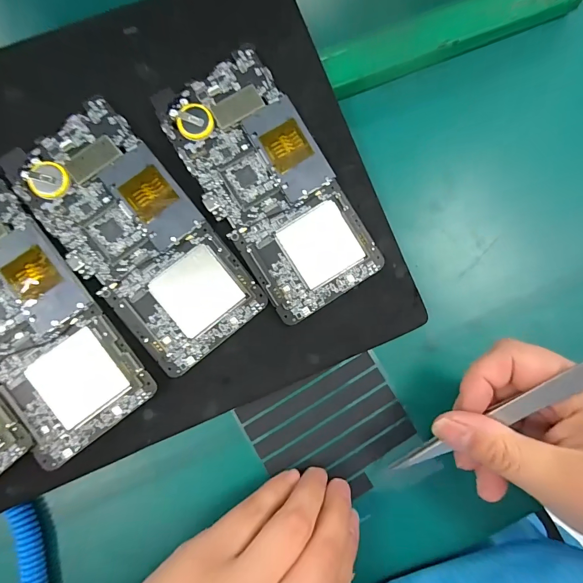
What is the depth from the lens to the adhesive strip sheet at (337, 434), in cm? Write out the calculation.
Edges: (265, 469), (399, 401)
Physical size parallel to the image plane: about 9.4 cm
Size in the image = sqrt((399 - 265)^2 + (469 - 401)^2) = 150 px
Focal length: about 350 px
Distance from the camera = focal length * physical size / size in the image = 350 * 9.4 / 150 = 21.9 cm
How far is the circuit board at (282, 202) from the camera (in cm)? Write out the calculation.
Edges: (200, 80), (335, 300)
Physical size parallel to the image plane: about 15.3 cm
Size in the image = sqrt((335 - 200)^2 + (300 - 80)^2) = 258 px
Distance from the camera = focal length * physical size / size in the image = 350 * 15.3 / 258 = 20.8 cm
